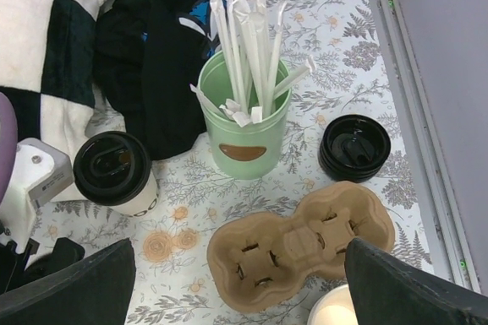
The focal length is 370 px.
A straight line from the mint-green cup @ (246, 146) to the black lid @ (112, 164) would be 0.16 meters long.
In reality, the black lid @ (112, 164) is 0.09 meters wide.
